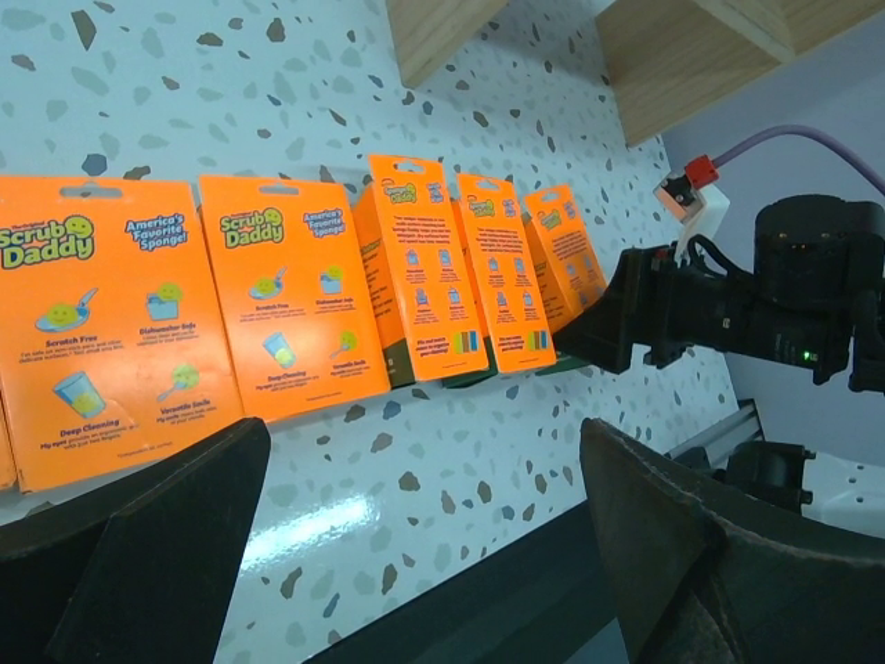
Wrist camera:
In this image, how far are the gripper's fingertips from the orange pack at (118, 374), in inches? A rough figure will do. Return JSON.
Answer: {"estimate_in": 8}
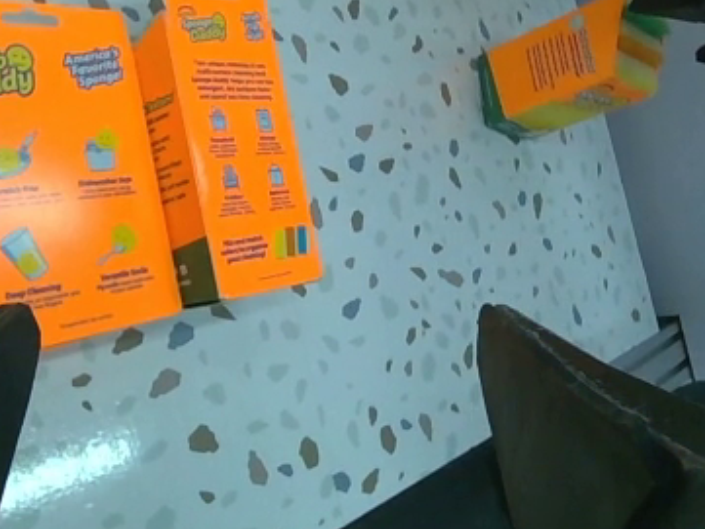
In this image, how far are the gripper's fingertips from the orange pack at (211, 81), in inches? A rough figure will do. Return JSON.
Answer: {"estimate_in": 9}
